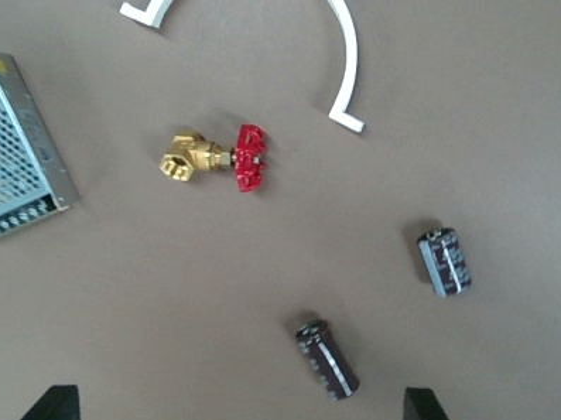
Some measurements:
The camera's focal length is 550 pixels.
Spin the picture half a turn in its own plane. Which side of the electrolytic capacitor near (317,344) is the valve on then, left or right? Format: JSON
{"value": "right"}
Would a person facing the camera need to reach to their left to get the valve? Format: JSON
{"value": "no"}
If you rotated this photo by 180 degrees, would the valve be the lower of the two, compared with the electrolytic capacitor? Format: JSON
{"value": "yes"}
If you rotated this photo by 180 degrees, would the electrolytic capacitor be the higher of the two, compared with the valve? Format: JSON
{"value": "yes"}
